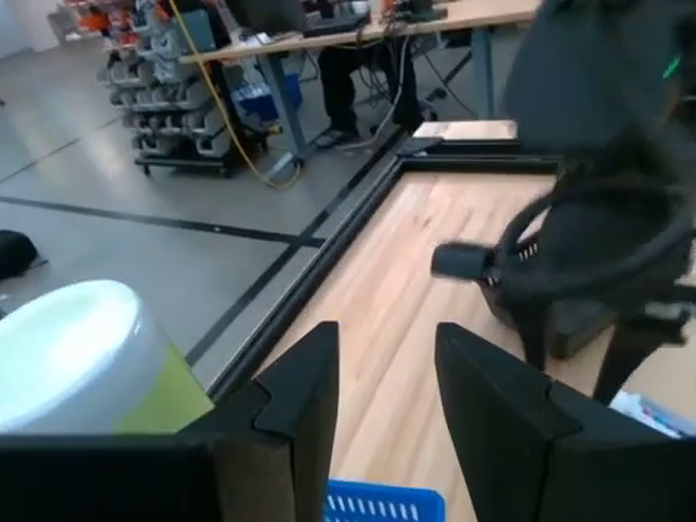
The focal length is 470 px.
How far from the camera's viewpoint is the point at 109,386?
214 millimetres

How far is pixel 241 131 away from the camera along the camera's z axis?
3256mm

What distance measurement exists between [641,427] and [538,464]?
0.01m

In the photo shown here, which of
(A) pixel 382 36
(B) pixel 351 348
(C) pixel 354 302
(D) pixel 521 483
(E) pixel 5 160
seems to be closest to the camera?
(D) pixel 521 483

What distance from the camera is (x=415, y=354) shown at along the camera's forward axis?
17.68 inches

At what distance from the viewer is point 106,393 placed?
214 millimetres

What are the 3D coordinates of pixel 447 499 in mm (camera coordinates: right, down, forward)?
(71, 172, 334)

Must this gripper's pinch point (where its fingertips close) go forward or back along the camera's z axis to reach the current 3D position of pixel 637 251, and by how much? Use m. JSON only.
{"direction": "forward", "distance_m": 0.086}

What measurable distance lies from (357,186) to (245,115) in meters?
1.26

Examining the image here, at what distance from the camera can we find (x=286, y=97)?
9.995 ft

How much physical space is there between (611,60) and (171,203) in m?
3.20

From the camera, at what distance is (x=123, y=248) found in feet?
9.05

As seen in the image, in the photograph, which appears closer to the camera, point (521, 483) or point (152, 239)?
point (521, 483)

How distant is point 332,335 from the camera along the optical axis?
0.324 feet

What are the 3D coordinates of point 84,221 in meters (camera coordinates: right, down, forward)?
(-1.793, -0.271, 3.180)

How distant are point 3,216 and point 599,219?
4.34 meters

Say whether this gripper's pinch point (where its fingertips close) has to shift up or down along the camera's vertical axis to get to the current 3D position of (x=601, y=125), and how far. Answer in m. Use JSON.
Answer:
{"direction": "up", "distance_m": 0.073}

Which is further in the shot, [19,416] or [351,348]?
[351,348]

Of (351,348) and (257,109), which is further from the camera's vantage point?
(257,109)

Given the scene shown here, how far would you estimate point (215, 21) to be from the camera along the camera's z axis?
2.56 metres

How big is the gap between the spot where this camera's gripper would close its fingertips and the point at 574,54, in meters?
0.15

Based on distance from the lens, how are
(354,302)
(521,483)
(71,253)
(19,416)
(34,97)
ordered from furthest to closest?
(34,97), (71,253), (354,302), (19,416), (521,483)

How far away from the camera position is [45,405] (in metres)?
0.20

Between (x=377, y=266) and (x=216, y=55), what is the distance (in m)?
2.40

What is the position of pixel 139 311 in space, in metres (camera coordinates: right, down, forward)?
(-0.109, 0.026, 0.246)

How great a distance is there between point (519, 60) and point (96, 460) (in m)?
0.21

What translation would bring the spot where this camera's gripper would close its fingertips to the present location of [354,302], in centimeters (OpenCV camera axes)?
(-0.3, 2.6, 42.1)
